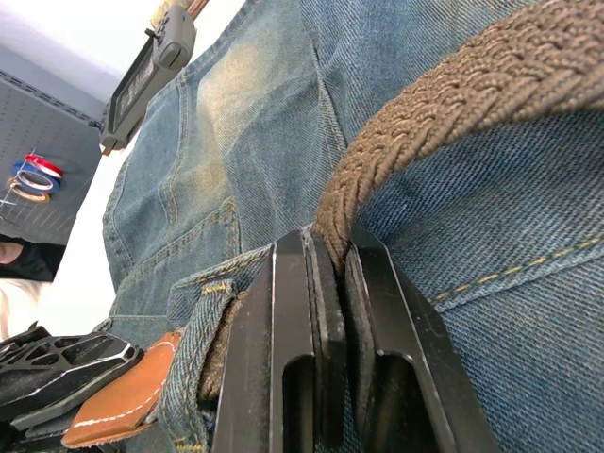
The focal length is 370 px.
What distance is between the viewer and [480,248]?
8.6 cm

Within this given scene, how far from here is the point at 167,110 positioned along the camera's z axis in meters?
0.37

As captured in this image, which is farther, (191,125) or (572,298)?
(191,125)

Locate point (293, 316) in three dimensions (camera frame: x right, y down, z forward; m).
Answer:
(-0.001, 0.016, 0.062)

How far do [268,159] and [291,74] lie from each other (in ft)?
0.16

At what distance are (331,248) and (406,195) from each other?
0.03 meters

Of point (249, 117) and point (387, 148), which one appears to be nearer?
point (387, 148)

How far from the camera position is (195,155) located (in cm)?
26.5

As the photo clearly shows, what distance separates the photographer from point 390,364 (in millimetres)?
57

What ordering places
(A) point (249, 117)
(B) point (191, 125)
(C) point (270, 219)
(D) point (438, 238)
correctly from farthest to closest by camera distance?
(B) point (191, 125), (A) point (249, 117), (C) point (270, 219), (D) point (438, 238)

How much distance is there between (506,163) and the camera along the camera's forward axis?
0.09m

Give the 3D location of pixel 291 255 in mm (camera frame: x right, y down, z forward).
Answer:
(-2, 7, 75)

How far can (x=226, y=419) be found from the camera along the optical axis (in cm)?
5.4

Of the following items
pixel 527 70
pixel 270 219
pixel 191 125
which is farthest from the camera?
pixel 191 125

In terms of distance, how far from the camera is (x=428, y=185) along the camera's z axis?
0.10 metres

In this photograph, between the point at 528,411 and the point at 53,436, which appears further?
the point at 53,436

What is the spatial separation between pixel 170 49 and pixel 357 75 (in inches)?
15.78

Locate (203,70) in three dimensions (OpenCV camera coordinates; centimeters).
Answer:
(-9.2, -14.6, 35.3)

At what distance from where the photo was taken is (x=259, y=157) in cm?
17.5

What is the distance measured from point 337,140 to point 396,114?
5.2 cm

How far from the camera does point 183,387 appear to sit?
0.08 meters

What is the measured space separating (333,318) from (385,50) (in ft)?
0.33
